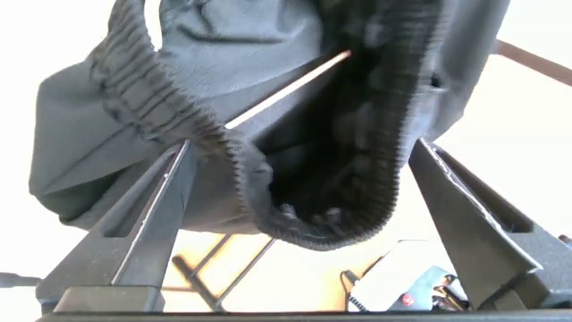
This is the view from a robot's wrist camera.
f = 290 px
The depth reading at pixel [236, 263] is 1211 millimetres.
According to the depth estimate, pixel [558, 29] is 1124 millimetres from the camera.
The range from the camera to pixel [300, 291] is 1117 millimetres.
